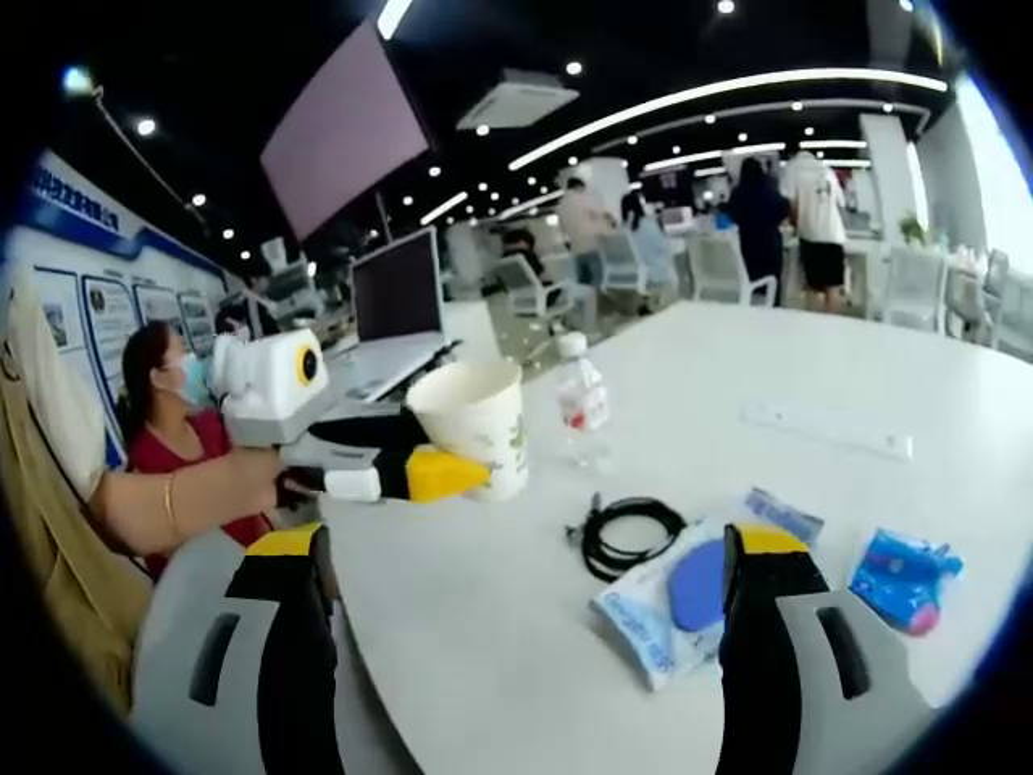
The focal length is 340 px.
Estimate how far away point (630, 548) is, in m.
0.301
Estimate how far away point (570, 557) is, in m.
0.311
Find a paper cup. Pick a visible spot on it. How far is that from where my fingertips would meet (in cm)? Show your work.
Where the fingertips would meet: pixel (551, 520), depth ~ 12.8 cm
Paper cup: pixel (454, 415), depth ~ 18.0 cm
Ahead = object depth - fingertip depth = 18.0 - 12.8 = 5.2 cm
Right of the fingertips ~ -4.8 cm
Down from the fingertips ~ -3.7 cm
Distance = sqrt(ahead**2 + right**2 + down**2) = sqrt(5.2**2 + (-4.8)**2 + (-3.7)**2) = 8.0 cm
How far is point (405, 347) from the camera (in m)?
0.690
